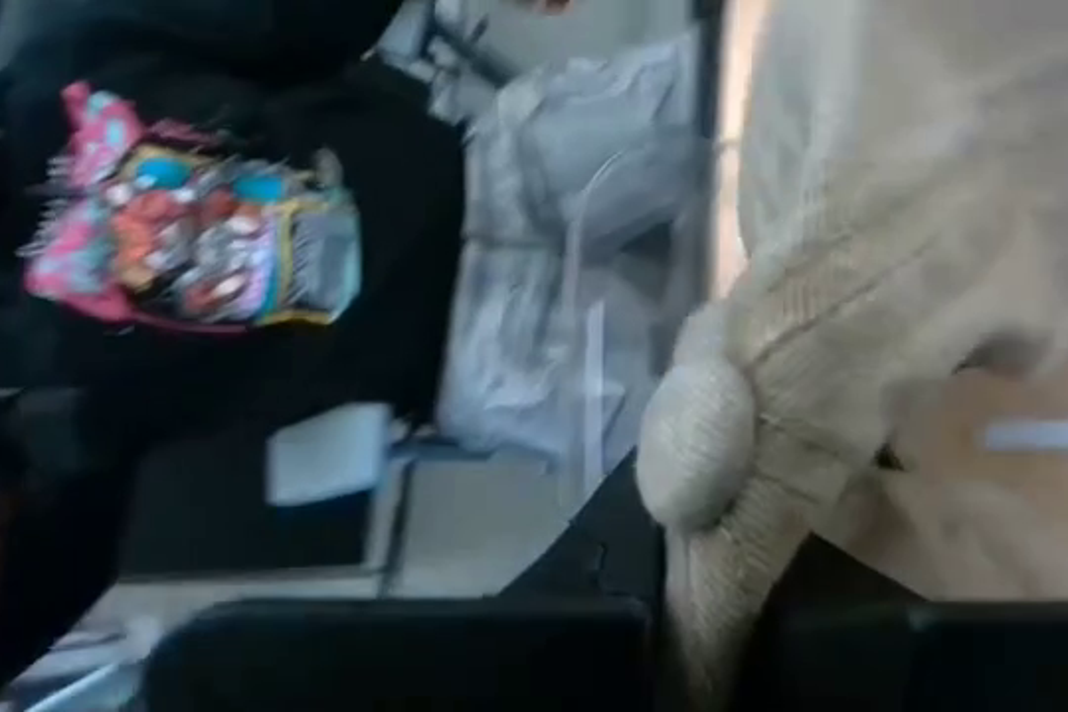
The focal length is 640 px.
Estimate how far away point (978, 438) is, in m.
0.221
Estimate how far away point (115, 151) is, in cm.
52.4
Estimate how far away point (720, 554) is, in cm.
6.5
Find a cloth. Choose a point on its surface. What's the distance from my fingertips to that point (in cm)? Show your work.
Where the fingertips would meet: at (658, 468), depth ≈ 10.9 cm
Cloth: at (590, 111), depth ≈ 64.0 cm
Forward = object depth − fingertip depth = 64.0 − 10.9 = 53.1 cm
Right of the fingertips ≈ -1.7 cm
Down from the fingertips ≈ -26.9 cm
Total distance = √(forward² + right² + down²) = √(53.1² + (-1.7)² + (-26.9)²) = 59.5 cm
